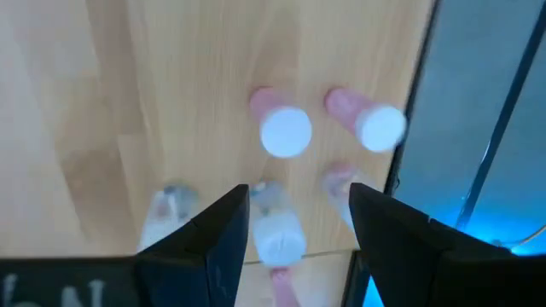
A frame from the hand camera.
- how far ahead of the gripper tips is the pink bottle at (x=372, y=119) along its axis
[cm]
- 4 centimeters
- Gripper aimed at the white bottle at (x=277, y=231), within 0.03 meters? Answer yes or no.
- No
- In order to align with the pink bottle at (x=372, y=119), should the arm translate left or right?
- Right
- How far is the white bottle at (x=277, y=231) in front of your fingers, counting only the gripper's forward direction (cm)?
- 4 centimeters
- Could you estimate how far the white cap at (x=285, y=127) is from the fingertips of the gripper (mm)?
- 41 millimeters
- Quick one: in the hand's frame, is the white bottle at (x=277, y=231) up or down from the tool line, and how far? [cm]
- Down 5 centimeters
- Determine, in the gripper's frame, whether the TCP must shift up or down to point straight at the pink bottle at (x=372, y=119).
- Up
